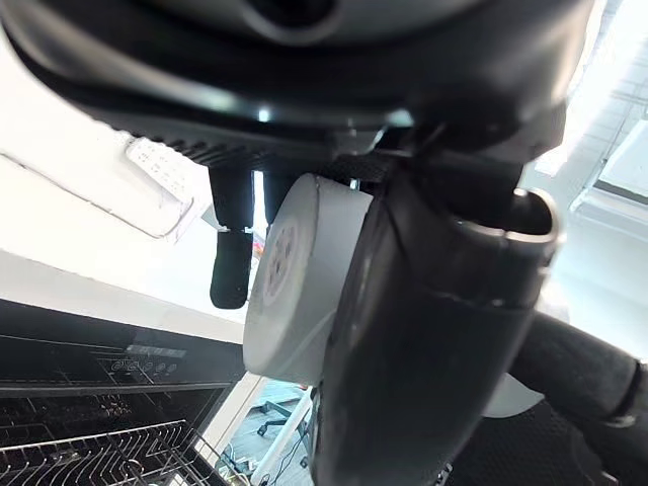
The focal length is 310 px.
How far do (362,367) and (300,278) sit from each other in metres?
0.030

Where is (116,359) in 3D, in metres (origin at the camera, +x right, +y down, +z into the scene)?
(-0.299, 0.143, 0.419)

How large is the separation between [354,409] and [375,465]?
13mm

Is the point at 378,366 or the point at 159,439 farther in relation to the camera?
the point at 159,439

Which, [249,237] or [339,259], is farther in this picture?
[249,237]

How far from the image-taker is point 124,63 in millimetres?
44

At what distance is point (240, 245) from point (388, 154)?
10.3 centimetres

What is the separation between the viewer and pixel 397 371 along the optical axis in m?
0.060

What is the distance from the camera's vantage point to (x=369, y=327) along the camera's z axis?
61mm

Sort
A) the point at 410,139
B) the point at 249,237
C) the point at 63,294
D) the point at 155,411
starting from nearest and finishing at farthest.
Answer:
the point at 410,139 → the point at 249,237 → the point at 63,294 → the point at 155,411

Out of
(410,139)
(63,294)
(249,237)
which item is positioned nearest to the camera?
(410,139)

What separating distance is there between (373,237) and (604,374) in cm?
7.9

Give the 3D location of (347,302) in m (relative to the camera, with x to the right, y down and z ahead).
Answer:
(0.002, 0.011, 0.070)

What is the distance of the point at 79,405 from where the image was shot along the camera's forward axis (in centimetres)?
44.3

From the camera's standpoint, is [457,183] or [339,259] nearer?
[457,183]

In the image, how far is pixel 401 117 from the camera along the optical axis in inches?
1.96

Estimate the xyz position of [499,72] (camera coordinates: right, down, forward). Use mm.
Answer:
(23, -26, 44)

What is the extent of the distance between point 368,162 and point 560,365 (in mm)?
77

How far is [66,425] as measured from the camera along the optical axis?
1.426 feet

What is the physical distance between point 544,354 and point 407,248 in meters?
0.064

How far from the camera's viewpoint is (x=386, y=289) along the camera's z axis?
0.189 feet

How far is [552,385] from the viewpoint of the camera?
0.285ft

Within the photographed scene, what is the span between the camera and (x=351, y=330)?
6.5cm
